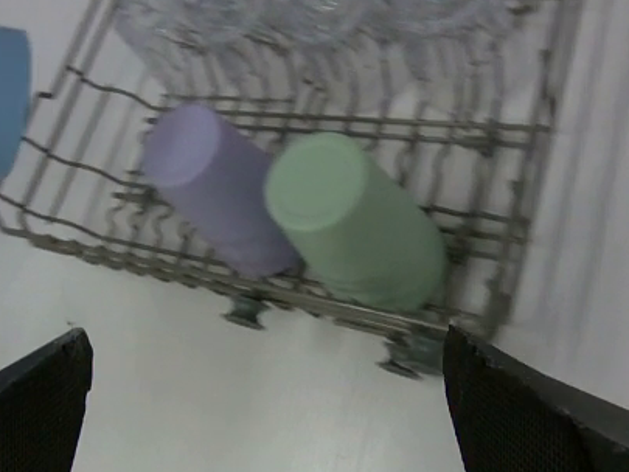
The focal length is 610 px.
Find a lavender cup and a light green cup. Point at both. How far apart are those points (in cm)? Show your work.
Lavender cup: pixel (201, 163), depth ≈ 36.6 cm
Light green cup: pixel (356, 225), depth ≈ 31.6 cm
Offset across the image ≈ 9.5 cm
Depth offset = 36.6 − 31.6 = 5.0 cm
Distance = √(offset across the image² + depth offset²) = √(9.5² + 5.0²) = 10.7 cm
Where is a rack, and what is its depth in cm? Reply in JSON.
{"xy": [76, 197], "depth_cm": 61.6}
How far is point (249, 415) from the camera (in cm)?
45.0
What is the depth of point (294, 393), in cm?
44.0
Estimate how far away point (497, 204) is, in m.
0.419
